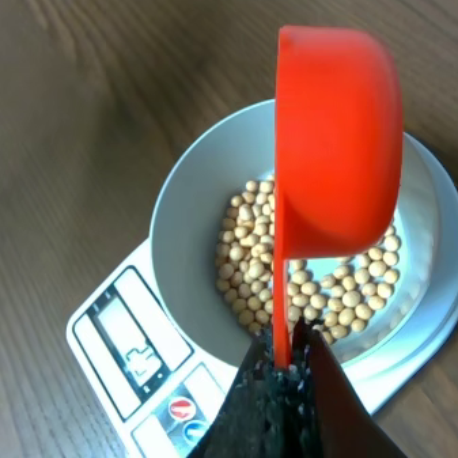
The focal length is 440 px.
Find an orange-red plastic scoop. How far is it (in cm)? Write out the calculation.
Position in the image: (339, 129)
Endpoints: (275, 196), (395, 198)
Apparent size = √((395 − 275)² + (198 − 196)²) = 120 px
Physical size ≈ 3.0 cm
Depth = focal length × physical size / apparent size = 440 × 3.0 / 120 = 11.0 cm
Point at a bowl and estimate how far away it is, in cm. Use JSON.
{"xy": [227, 158], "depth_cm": 21.5}
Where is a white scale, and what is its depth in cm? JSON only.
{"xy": [161, 382], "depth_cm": 23.4}
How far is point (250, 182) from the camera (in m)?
0.23
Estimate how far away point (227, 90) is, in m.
0.32
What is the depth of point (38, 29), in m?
0.41
